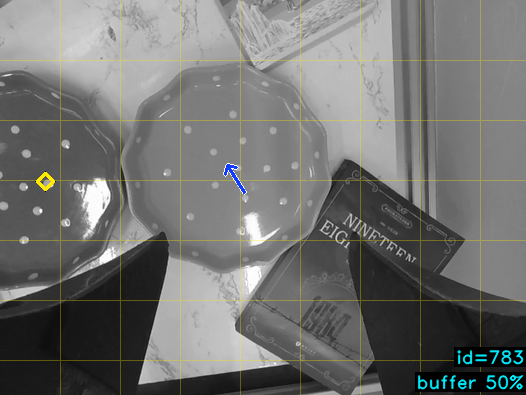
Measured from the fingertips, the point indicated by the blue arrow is 17.7 cm away.
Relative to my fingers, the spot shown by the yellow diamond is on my left.
